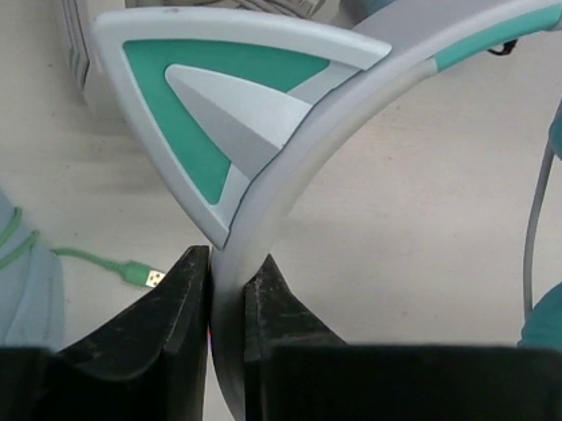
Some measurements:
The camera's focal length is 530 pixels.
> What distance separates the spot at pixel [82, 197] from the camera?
roughly 357 mm
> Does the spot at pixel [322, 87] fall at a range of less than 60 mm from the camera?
no
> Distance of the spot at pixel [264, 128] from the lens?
roughly 104 mm
